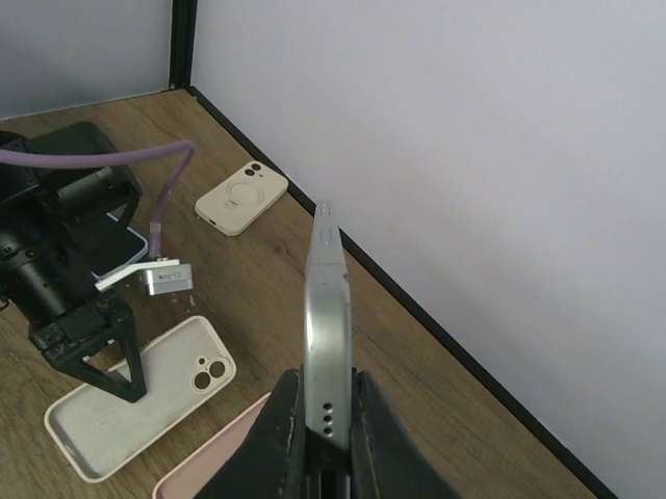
Question: Please compare the surface at (471, 403) and the case seen at (149, 398) and say which is nearer to the camera.
A: the surface at (471, 403)
B: the case seen at (149, 398)
Answer: B: the case seen at (149, 398)

Question: Please compare the surface at (214, 448) and the phone seen at (127, 245) and say which is nearer to the camera.
A: the phone seen at (127, 245)
B: the surface at (214, 448)
Answer: B: the surface at (214, 448)

Question: Please compare the surface at (219, 37) and the surface at (361, 443) and say which is nearer to the camera.
A: the surface at (361, 443)
B: the surface at (219, 37)
Answer: A: the surface at (361, 443)

Question: Please compare the surface at (151, 96) and the surface at (316, 417) and say which is nearer to the camera.
A: the surface at (316, 417)
B: the surface at (151, 96)
Answer: A: the surface at (316, 417)

Question: Say the depth of the surface at (261, 203).
A: 0.612 m
B: 0.289 m
C: 1.294 m
Answer: A: 0.612 m

Question: Estimate, in the real 3D scene, the distance from the phone seen at (127, 245) to the case seen at (149, 398).
A: 0.373 m
B: 0.691 m
C: 0.202 m
D: 1.280 m
Answer: C: 0.202 m

